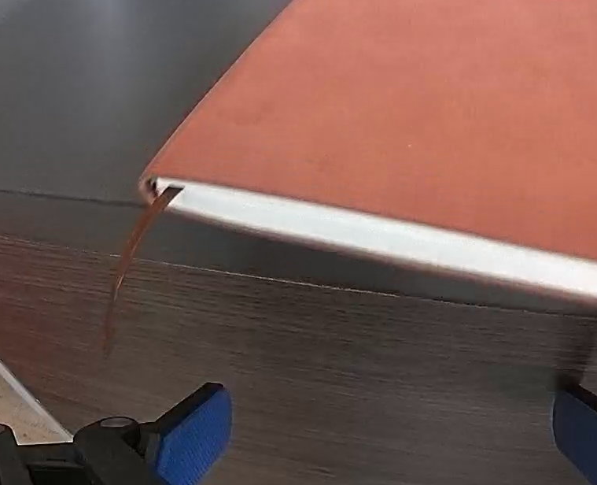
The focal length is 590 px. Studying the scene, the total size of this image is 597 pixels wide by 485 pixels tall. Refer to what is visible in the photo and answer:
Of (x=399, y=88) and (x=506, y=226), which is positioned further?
(x=399, y=88)

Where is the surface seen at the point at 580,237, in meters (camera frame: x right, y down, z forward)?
(0.049, -0.001, 0.093)

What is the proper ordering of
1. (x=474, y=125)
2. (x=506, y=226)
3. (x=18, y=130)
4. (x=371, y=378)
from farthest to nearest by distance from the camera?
1. (x=18, y=130)
2. (x=371, y=378)
3. (x=474, y=125)
4. (x=506, y=226)

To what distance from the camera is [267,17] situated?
7.59 inches

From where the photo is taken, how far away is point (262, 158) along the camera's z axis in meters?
0.117

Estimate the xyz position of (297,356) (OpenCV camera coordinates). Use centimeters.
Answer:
(0.0, 2.8, 14.4)

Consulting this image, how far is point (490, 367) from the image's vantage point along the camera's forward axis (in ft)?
0.415

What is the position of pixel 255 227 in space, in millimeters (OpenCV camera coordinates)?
(-8, -3, 112)

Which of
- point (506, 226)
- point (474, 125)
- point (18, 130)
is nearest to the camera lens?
point (506, 226)

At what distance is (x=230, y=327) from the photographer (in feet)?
0.476

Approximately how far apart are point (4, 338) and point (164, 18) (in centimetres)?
13.2

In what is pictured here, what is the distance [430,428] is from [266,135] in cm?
9.1

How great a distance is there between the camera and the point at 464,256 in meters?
0.098

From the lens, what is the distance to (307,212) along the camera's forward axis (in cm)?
10.7

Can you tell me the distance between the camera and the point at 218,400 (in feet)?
0.414

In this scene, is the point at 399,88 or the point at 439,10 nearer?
the point at 399,88

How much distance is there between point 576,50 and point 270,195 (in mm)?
91

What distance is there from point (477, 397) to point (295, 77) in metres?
0.090

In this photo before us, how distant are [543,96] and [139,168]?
0.322 ft

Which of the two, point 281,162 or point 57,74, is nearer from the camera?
point 281,162

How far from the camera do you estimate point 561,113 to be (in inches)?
4.64

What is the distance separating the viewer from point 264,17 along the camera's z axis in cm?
19.3

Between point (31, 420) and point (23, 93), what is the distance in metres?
0.726
